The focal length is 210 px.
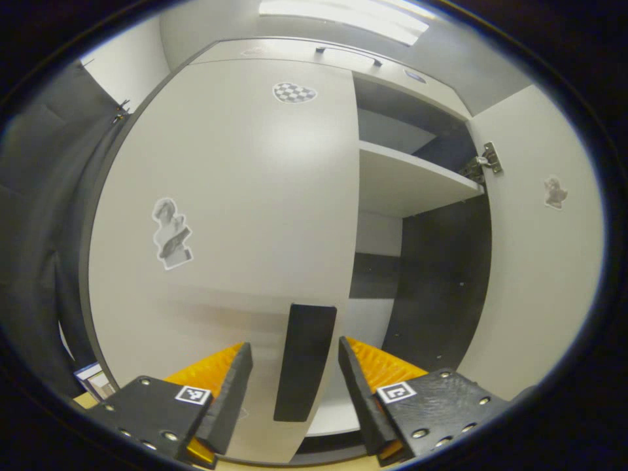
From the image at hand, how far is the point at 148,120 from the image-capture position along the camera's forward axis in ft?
0.488

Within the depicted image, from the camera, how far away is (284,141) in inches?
6.95

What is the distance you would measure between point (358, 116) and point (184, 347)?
0.485 m

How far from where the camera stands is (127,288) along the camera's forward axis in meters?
0.128

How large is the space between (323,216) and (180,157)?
0.485 ft

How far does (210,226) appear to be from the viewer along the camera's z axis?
154 millimetres

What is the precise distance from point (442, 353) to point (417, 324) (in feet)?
0.382

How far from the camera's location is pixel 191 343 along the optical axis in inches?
5.36

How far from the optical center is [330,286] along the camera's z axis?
0.548 ft

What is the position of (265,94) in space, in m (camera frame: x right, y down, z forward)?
(-0.049, -0.183, 0.183)

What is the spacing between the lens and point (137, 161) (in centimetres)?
14.3

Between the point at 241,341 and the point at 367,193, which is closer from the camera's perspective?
the point at 241,341

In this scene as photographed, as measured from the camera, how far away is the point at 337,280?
0.169 meters

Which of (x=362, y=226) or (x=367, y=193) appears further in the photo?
(x=362, y=226)

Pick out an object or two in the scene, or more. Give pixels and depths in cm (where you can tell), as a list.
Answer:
- shelf (411,187): 32.7 cm
- shoe cabinet (332,55)
- hinge (483,163)

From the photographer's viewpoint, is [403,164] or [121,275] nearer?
[121,275]

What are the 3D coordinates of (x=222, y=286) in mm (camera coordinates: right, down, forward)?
(-72, 46, 150)

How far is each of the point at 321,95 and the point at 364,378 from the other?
29.7cm
